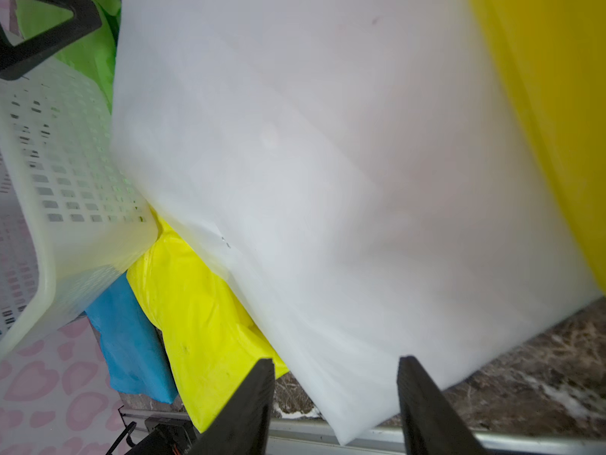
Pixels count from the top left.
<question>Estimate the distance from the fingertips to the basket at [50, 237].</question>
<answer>The gap from the gripper tips to the basket at [50, 237] is around 0.210 m.</answer>
